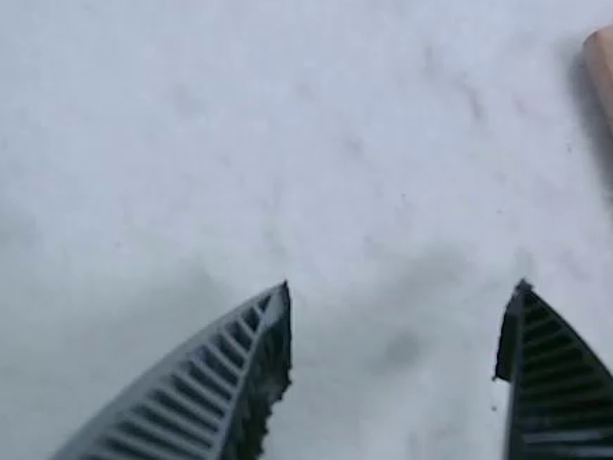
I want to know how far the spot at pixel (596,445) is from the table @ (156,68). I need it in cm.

12.8 cm

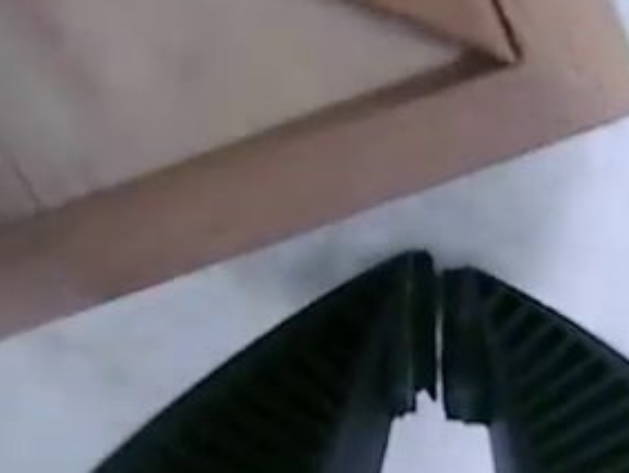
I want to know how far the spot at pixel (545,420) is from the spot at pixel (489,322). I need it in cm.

1.8 cm

